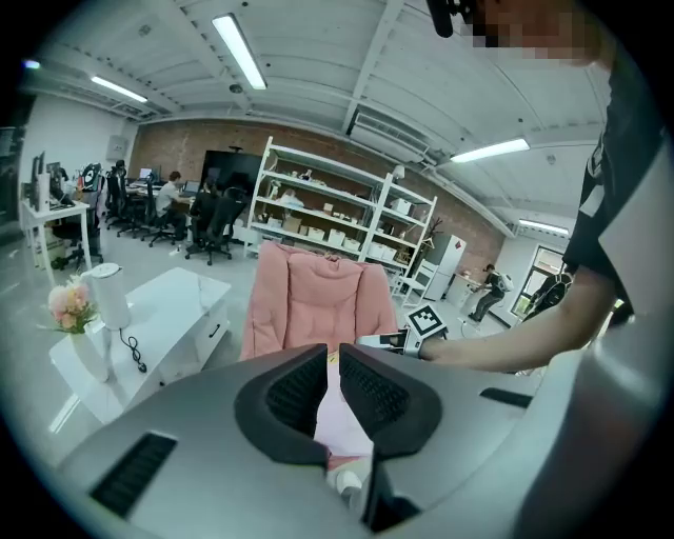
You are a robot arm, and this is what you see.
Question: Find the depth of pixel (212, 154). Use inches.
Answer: 99.2 in

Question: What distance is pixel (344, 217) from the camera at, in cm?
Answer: 305.9 cm

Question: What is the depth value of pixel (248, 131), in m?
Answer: 2.852 m

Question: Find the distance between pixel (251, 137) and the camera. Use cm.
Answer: 291.7 cm

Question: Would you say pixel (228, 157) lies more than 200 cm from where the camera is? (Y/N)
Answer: Y

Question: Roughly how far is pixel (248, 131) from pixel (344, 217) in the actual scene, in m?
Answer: 3.242 m

